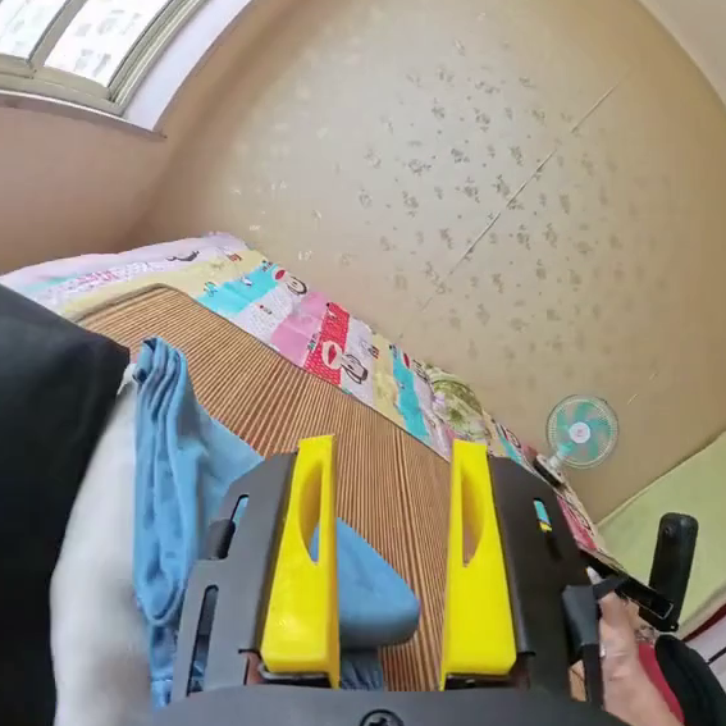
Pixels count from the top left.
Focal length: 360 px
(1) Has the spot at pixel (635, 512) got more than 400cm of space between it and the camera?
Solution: No
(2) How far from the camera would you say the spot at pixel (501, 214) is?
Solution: 164cm
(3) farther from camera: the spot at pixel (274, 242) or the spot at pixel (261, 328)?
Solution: The spot at pixel (274, 242)
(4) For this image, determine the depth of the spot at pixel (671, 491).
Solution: 198cm
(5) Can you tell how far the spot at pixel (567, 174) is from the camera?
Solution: 155cm
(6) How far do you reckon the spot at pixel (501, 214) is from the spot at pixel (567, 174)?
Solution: 42cm
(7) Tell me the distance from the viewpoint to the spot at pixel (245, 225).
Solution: 175cm
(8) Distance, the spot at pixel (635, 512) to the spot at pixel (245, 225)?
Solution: 322cm
